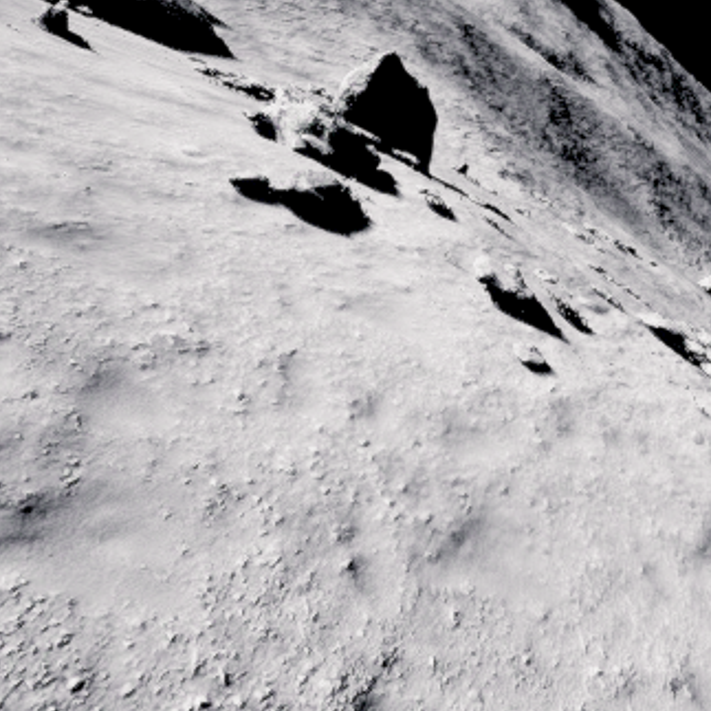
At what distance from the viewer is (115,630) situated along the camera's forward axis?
18.0 ft

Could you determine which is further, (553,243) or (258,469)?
(553,243)

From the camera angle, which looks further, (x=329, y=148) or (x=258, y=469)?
(x=329, y=148)

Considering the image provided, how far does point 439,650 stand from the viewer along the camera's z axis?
21.7 feet

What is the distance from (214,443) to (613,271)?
25119 millimetres

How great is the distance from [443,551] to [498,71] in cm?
7992

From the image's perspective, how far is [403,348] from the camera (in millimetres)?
9959

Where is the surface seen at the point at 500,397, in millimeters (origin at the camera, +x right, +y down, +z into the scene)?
(2114, 585, 9953)

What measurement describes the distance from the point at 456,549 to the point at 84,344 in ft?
14.6

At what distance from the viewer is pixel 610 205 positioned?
72.7 meters

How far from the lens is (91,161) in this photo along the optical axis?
1040 cm

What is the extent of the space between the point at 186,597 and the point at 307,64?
37442mm

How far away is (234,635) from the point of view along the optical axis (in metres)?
5.90

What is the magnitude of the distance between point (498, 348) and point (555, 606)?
4.46 m

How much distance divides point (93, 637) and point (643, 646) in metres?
5.83

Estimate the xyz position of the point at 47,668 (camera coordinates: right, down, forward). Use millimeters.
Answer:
(-2083, 2133, 5068)

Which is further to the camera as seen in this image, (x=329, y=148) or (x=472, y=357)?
(x=329, y=148)

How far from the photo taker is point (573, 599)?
780 cm

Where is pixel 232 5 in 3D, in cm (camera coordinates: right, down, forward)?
(-708, -2069, 4189)

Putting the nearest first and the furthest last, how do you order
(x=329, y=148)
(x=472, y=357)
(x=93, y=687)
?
(x=93, y=687)
(x=472, y=357)
(x=329, y=148)

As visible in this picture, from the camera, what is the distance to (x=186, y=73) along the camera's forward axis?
60.8 feet

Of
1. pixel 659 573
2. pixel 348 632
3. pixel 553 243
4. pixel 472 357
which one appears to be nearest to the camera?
pixel 348 632

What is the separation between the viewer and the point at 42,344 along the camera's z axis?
720 centimetres
